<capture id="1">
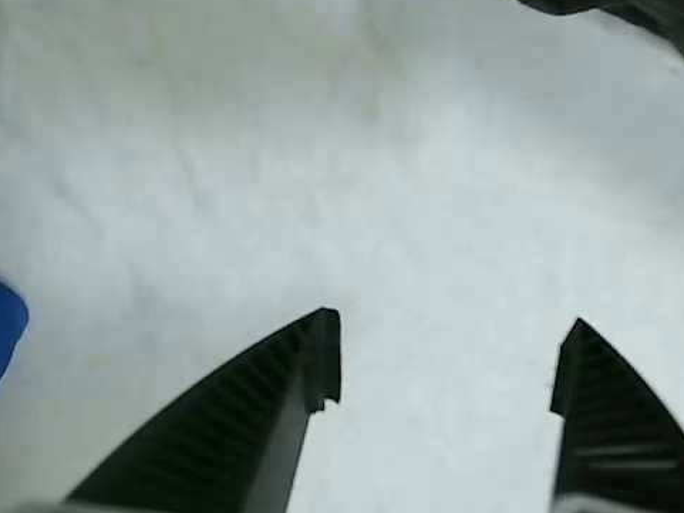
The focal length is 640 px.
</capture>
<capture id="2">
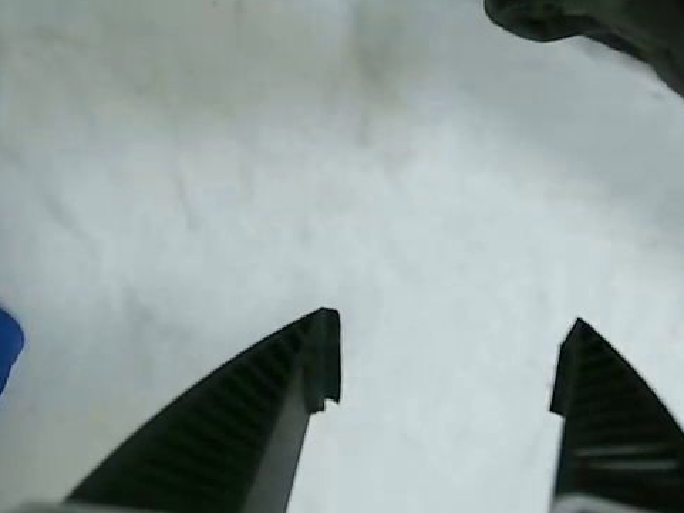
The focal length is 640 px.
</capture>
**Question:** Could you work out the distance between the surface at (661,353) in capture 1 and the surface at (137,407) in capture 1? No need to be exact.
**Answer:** A string stretched from the surface at (661,353) in capture 1 to the surface at (137,407) in capture 1 would measure 6 inches.

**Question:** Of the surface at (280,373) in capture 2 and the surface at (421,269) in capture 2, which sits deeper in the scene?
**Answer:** Between the surface at (280,373) in capture 2 and the surface at (421,269) in capture 2, the more distant from the lens is the surface at (421,269) in capture 2.

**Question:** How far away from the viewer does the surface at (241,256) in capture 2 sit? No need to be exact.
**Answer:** The surface at (241,256) in capture 2 has a depth from the camera of 7 inches.

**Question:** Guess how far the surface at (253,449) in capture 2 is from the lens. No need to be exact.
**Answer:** Relative to the camera, the surface at (253,449) in capture 2 sits at a depth of 4 inches.

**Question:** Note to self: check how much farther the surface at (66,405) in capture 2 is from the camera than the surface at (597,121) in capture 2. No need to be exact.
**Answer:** How much farther the surface at (66,405) in capture 2 is than the surface at (597,121) in capture 2 from the camera: 1 inch.

